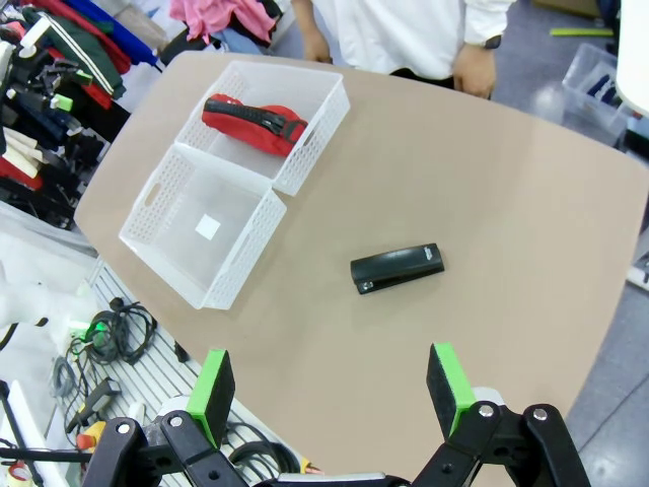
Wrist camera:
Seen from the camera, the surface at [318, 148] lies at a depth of 59.1 centimetres.
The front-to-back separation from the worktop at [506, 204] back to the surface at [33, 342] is 123.5 centimetres.
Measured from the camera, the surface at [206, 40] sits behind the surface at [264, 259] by 134.2 centimetres.
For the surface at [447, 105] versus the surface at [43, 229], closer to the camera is the surface at [447, 105].
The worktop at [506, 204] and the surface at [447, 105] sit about 19.7 centimetres from each other.
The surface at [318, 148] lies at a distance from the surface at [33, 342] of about 219.8 centimetres.
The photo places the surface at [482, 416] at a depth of 9.1 centimetres.
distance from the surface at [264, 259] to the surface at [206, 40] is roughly 197.5 centimetres
